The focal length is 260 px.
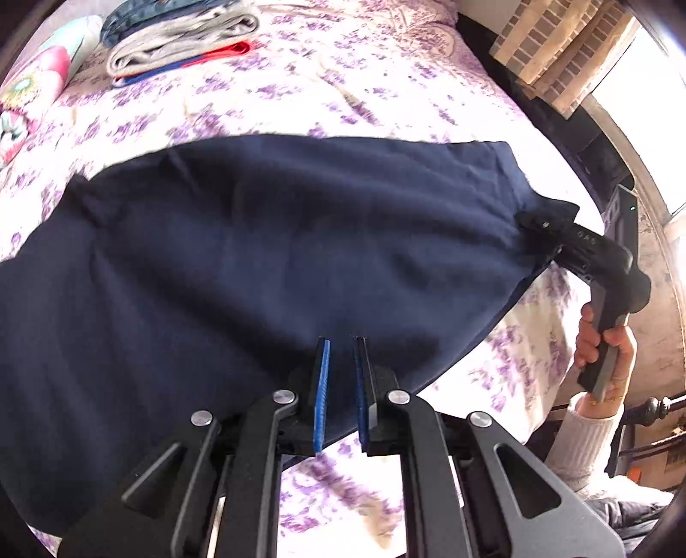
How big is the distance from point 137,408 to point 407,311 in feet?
0.56

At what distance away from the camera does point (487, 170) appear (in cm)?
24.5

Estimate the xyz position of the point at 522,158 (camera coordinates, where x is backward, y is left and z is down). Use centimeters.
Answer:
(-33.8, -31.3, -21.4)

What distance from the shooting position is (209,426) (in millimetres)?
61

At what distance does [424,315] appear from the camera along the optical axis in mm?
159

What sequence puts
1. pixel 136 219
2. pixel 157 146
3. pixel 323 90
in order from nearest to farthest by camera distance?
1. pixel 136 219
2. pixel 157 146
3. pixel 323 90

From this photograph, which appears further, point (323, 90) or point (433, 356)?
point (323, 90)

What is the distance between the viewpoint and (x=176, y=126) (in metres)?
0.18

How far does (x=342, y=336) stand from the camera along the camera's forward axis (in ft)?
0.48

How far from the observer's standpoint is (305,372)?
0.09m

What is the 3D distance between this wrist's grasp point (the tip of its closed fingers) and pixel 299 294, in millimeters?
40

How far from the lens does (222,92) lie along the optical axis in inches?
8.31

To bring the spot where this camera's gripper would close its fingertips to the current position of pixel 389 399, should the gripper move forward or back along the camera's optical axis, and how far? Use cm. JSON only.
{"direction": "back", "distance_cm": 5.6}

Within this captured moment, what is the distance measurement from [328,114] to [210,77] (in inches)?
6.53

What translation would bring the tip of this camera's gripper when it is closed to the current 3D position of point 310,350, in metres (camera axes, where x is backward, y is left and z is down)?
(-0.009, 0.016, 0.002)

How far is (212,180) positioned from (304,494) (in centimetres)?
19.6

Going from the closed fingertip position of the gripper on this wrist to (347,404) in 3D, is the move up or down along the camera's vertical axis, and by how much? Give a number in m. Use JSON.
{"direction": "down", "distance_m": 0.028}

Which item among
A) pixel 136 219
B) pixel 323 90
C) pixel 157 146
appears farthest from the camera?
pixel 323 90

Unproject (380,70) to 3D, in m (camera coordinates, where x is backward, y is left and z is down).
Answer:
(-0.318, -0.062, -0.338)

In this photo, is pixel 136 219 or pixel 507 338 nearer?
pixel 136 219

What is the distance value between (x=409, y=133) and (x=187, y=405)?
0.32m

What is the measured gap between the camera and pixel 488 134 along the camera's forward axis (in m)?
0.33

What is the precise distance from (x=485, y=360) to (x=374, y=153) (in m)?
0.18

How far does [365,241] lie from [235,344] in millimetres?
100

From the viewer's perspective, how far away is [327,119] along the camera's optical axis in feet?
0.74

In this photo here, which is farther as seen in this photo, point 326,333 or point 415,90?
point 415,90

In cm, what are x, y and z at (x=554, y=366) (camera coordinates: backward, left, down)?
(-19.5, -21.9, 8.7)
